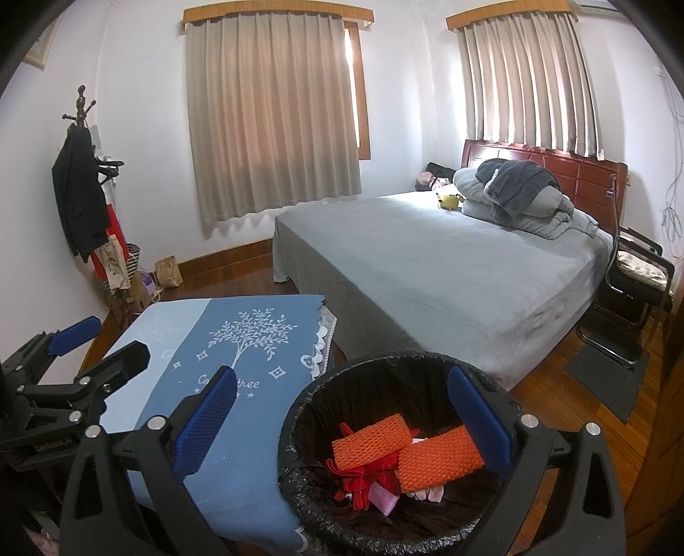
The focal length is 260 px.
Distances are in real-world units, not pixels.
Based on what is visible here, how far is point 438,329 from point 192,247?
7.377 feet

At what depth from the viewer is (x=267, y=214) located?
7.454ft

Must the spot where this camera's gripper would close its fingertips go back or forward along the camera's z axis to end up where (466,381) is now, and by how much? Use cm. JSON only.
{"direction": "back", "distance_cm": 2.3}

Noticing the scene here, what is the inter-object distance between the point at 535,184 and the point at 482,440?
1495mm

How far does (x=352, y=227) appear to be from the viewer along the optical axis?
1.326 metres

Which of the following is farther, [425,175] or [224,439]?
[425,175]

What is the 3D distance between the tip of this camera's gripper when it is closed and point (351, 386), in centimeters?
31.2

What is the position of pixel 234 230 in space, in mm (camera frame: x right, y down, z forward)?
(-995, -554, 2215)

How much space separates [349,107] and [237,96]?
3.481ft

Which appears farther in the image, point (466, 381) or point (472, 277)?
point (472, 277)

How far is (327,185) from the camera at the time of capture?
2337mm

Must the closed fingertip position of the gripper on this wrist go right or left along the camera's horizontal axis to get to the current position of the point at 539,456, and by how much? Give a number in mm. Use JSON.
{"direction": "right", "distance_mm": 60}

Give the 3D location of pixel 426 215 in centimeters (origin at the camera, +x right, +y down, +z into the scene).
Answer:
(52.0, -47.1, 153.6)

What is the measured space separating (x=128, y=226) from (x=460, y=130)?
3.520 metres

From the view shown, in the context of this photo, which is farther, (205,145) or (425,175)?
(425,175)

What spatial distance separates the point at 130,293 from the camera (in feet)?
4.821

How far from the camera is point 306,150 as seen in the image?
82.34 inches

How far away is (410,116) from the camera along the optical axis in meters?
2.474

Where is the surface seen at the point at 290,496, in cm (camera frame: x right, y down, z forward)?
(-6.0, 23.3, 22.8)

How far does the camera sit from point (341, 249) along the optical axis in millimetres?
1082

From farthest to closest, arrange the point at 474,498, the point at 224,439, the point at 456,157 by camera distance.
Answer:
1. the point at 456,157
2. the point at 224,439
3. the point at 474,498

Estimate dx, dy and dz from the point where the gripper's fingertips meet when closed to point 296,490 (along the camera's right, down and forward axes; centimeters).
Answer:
(-5.5, 18.9, 10.3)

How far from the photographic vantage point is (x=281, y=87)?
5.692 feet

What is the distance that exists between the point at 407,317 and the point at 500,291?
31.0cm

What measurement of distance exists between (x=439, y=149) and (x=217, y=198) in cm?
254.0

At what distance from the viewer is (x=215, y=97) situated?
1.533 meters

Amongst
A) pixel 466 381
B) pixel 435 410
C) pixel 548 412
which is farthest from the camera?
pixel 548 412
